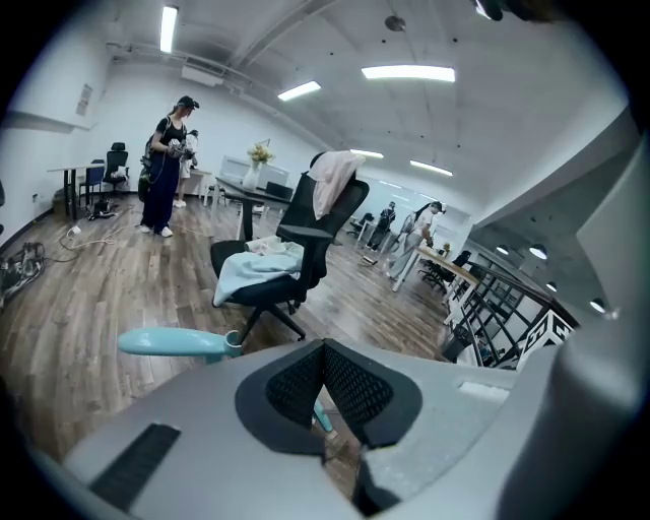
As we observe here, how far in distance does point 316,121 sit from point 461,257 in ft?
18.28

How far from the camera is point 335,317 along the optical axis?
1271 millimetres

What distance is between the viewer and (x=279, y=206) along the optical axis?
3.342 ft

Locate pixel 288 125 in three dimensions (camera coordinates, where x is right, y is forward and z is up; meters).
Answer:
(-1.018, 3.641, 4.133)

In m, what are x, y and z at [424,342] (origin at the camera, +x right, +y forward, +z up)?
(1.029, 1.298, -0.814)

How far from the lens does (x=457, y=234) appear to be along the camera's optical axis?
397.5 centimetres

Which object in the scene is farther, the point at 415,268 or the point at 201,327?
the point at 415,268

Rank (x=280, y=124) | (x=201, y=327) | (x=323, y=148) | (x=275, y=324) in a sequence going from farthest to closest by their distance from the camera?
(x=323, y=148) → (x=280, y=124) → (x=275, y=324) → (x=201, y=327)

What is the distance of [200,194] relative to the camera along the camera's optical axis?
320.8cm

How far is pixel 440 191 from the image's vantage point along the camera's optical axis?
3860 millimetres

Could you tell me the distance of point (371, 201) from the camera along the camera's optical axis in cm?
533.6

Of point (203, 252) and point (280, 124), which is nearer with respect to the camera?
point (203, 252)

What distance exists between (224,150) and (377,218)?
514.4cm

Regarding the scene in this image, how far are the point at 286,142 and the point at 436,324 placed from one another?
18.526 feet

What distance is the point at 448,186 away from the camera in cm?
365.3

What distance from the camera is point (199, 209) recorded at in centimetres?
248.6

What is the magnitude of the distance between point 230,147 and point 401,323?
196.59 inches
